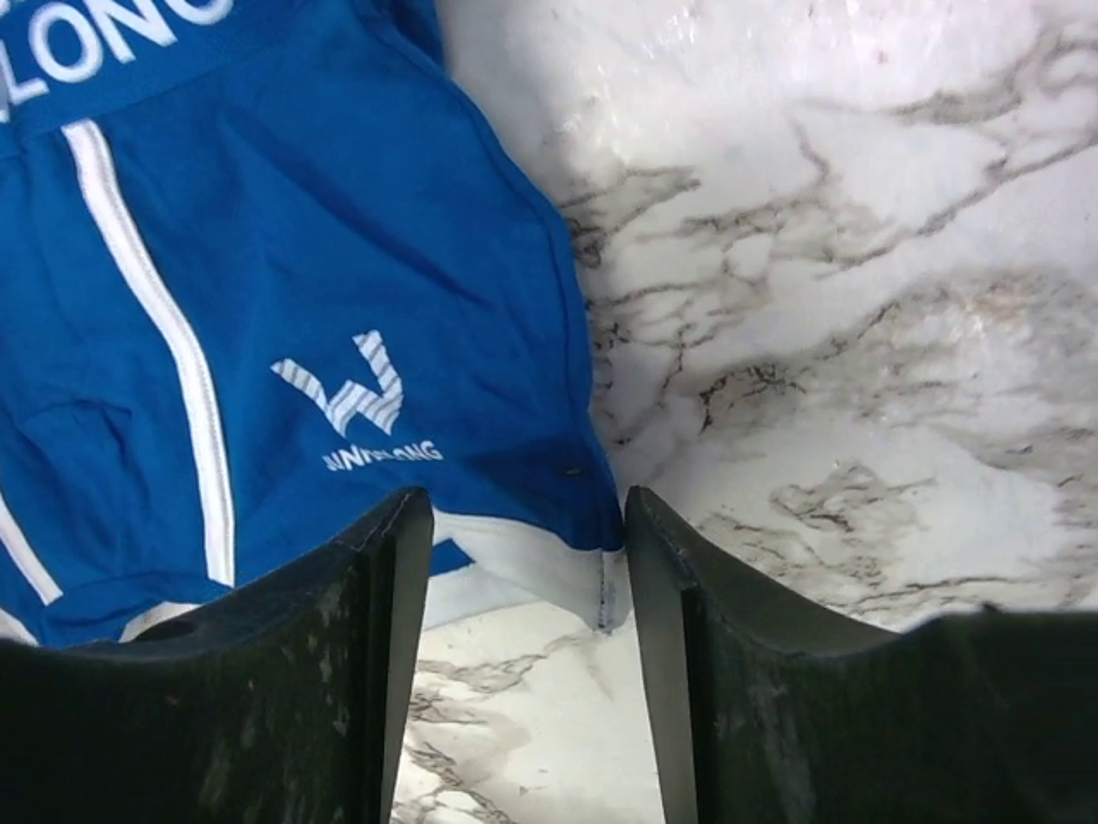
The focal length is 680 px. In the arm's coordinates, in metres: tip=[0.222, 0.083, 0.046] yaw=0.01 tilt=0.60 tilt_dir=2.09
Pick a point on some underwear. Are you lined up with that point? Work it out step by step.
Underwear: pixel (292, 301)
Where the gripper would land if lowered straight down: (553, 473)
Error right in the image ~ -0.073 m
Error up in the image ~ 0.039 m
Image right, in the arm's axes = (cos(yaw), sin(yaw)) = (cos(0.01), sin(0.01)) = (1.000, 0.010)
Image up, in the arm's axes = (-sin(yaw), cos(yaw)) = (-0.010, 1.000)
Move = error right * image right + error up * image up = -0.073 * (1.000, 0.010) + 0.039 * (-0.010, 1.000) = (-0.073, 0.038) m
New position = tip + move = (0.222, 0.083) + (-0.073, 0.038) = (0.149, 0.121) m
Length of the move = sqrt((-0.073)**2 + 0.038**2) = 0.082 m
Lined up (within 0.02 m)? 0.082 >= 0.02, so no
